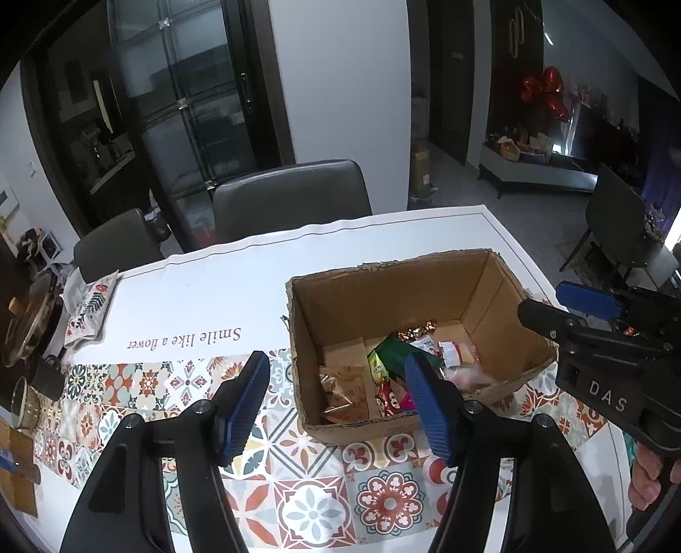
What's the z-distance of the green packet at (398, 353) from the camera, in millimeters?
332
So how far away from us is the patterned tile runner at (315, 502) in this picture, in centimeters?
23.4
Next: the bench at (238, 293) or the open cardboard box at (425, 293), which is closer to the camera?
open cardboard box
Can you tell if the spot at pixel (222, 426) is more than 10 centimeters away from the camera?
no
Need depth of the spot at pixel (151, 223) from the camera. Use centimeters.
174.9
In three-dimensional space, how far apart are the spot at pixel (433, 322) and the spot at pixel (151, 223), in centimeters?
227.8
